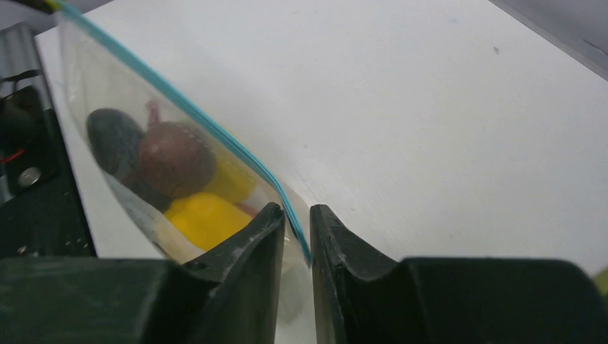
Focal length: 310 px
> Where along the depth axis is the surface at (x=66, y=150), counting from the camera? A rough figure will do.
Roughly 462 mm.
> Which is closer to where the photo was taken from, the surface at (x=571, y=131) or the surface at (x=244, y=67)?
The surface at (x=571, y=131).
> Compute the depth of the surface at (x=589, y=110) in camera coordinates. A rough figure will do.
Roughly 389 mm.
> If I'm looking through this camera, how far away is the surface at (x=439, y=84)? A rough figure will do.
Roughly 432 mm.
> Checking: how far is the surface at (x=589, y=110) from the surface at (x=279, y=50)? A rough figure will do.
Roughly 431 mm.
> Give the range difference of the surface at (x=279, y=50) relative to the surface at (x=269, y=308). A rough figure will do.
Roughly 380 mm.
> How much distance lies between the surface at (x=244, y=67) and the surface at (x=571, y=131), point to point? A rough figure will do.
Roughly 454 mm.
